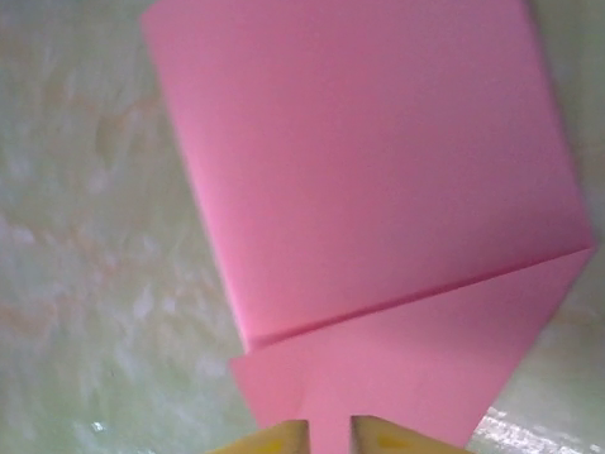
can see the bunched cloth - no
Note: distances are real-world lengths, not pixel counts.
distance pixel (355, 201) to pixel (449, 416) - 2.5 inches
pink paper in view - yes
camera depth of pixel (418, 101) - 5.0 inches
